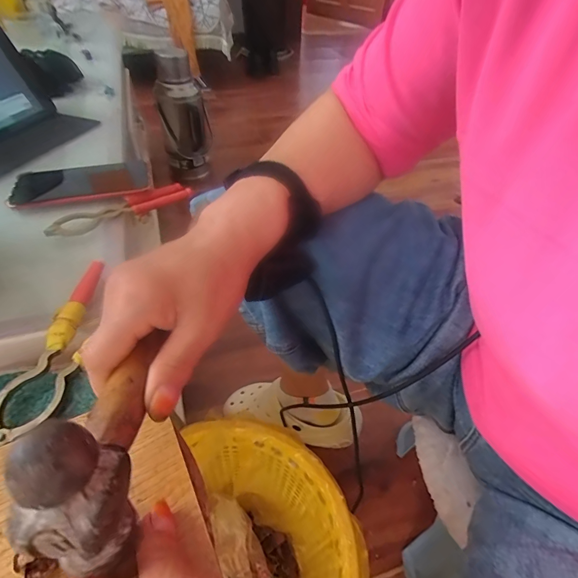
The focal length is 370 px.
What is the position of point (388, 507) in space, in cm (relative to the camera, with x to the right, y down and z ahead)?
(17.1, 37.7, 63.4)

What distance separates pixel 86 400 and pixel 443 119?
34.6cm

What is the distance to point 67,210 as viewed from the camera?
418 millimetres

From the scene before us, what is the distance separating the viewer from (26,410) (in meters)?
0.269

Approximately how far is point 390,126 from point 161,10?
8.348ft

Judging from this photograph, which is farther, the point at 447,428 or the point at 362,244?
the point at 447,428

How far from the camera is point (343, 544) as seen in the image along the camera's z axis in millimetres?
371

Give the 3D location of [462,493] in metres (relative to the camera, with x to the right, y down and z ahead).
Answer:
(0.192, 0.226, 0.407)

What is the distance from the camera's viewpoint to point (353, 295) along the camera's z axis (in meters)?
0.360

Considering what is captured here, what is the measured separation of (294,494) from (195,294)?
38.6 cm

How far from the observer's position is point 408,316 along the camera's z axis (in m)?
0.365

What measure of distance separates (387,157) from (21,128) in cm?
58.1

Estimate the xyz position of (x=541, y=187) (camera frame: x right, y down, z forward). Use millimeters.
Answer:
(139, -56, 203)

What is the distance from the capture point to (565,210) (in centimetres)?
19.6

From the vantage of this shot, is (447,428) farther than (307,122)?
Yes

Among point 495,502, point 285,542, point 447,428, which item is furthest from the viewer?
point 285,542

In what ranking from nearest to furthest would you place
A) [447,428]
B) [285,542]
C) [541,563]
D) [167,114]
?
[541,563], [447,428], [285,542], [167,114]

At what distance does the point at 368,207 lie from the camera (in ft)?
1.200

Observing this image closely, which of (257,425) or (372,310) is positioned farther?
(257,425)

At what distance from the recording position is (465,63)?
22.8 cm

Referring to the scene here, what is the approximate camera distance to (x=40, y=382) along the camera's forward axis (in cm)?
28.2

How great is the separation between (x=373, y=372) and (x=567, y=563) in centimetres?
19.5

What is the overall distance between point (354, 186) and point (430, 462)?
34.1 centimetres
